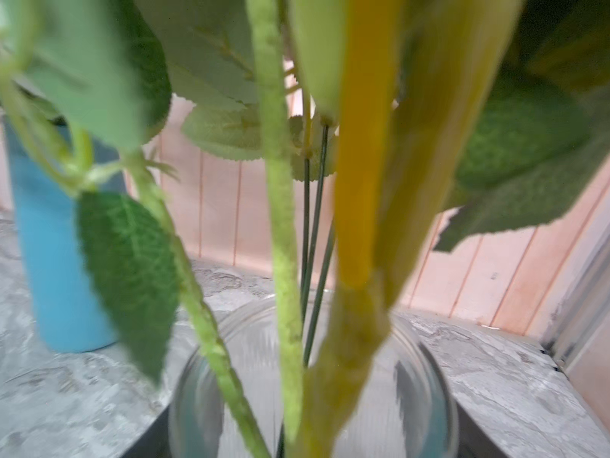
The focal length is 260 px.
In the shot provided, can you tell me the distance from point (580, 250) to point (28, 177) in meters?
0.658

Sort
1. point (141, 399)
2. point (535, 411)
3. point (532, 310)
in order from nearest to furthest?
point (141, 399)
point (535, 411)
point (532, 310)

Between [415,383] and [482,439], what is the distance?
2.5cm

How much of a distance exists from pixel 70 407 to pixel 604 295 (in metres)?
0.644

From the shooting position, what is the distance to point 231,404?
77 millimetres

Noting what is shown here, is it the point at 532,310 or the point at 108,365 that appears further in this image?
the point at 532,310

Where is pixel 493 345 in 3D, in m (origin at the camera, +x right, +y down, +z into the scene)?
(0.278, 0.160, 0.376)

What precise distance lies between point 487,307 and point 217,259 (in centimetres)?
48.4

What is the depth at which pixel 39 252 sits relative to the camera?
0.757ft

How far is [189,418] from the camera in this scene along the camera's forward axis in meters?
0.065

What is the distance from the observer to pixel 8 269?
14.51 inches

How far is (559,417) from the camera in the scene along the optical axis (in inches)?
11.48

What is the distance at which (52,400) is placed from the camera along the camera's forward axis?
0.771 feet

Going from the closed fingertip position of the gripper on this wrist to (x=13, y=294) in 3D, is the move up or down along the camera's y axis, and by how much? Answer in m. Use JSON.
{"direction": "down", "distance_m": 0.029}

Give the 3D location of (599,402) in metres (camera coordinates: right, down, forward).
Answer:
(0.413, 0.226, 0.356)

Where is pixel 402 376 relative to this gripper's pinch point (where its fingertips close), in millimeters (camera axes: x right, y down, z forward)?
(34, 0, -4)

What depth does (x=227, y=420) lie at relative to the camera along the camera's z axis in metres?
0.086

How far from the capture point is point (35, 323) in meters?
0.300

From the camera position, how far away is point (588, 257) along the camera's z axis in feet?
1.222

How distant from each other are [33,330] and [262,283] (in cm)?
26.7

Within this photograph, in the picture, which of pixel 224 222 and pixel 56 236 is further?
pixel 224 222

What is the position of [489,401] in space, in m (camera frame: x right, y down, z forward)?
(0.215, 0.187, 0.296)

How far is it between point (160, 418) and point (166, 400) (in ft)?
0.763

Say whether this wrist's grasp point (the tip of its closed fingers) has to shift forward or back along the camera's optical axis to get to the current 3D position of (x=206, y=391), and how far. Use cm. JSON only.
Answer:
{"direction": "back", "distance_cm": 2.0}

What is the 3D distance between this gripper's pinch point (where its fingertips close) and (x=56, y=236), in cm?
25.7

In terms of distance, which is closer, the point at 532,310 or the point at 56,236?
the point at 56,236

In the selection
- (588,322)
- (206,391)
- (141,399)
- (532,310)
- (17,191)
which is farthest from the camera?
(532,310)
